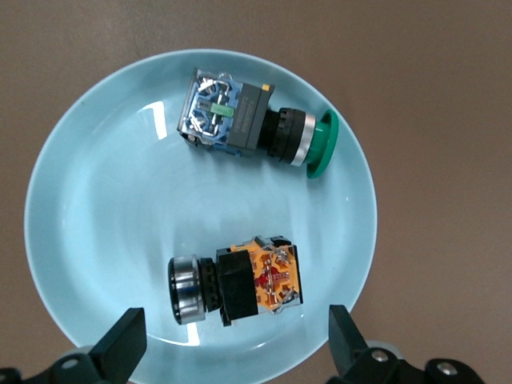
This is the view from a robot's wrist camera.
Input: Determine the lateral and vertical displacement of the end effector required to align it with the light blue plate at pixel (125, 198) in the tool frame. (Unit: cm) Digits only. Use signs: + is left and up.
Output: (6.4, 6.0)
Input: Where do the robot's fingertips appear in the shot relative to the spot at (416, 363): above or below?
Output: above
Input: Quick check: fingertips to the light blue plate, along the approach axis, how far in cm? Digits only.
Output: 1.3
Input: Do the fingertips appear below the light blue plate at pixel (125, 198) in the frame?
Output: yes
